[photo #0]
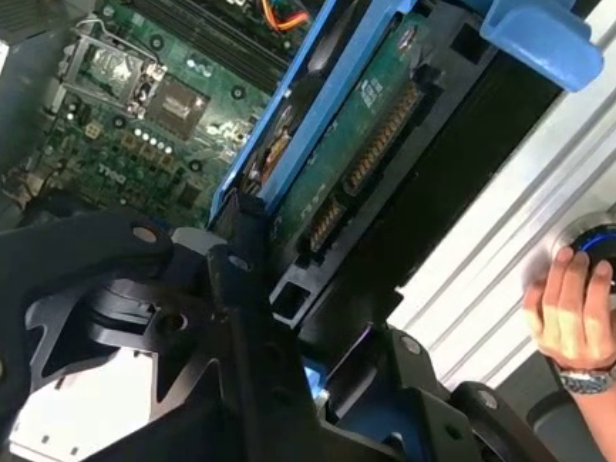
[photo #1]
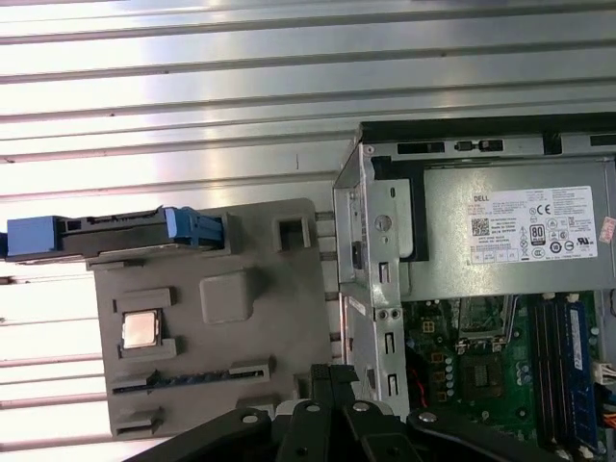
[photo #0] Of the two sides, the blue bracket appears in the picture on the right.
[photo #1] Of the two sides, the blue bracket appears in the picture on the left.
